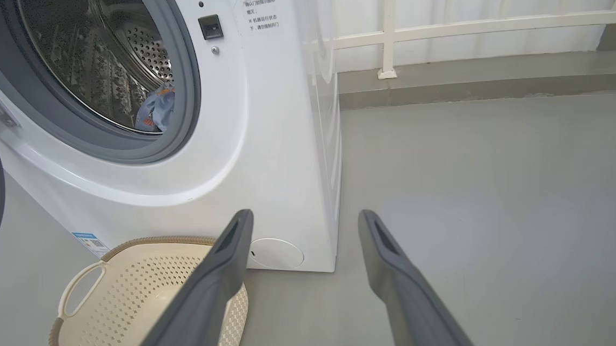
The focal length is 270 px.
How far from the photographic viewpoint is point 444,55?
3.643 feet

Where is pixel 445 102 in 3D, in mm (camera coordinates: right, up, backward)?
(520, 266, -1010)

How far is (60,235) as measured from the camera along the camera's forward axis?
0.720 metres

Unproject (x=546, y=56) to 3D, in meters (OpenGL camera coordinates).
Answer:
(0.944, 0.463, -1.042)

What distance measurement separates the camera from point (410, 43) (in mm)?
1092

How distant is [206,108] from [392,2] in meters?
0.885

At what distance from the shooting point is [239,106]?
314mm

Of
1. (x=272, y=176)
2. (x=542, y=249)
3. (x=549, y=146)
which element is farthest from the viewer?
(x=549, y=146)

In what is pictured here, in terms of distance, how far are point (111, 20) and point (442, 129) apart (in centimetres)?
94.8

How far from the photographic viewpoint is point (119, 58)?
59.3cm

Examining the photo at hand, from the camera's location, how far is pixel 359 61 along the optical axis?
1093 millimetres

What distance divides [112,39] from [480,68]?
121.4cm

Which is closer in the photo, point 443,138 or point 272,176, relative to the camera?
point 272,176

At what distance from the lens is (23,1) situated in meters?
0.340

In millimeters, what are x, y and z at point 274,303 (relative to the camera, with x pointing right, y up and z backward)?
(-61, -242, -484)

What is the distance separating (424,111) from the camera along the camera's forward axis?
38.28 inches

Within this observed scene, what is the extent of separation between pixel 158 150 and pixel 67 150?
0.171 metres

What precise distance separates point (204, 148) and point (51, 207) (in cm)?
38.0

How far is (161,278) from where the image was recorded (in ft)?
1.724

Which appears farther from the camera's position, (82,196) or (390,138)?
(390,138)

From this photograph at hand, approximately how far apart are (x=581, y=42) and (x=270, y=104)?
140.1cm

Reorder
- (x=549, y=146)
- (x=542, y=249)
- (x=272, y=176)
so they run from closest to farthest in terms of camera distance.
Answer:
(x=272, y=176)
(x=542, y=249)
(x=549, y=146)
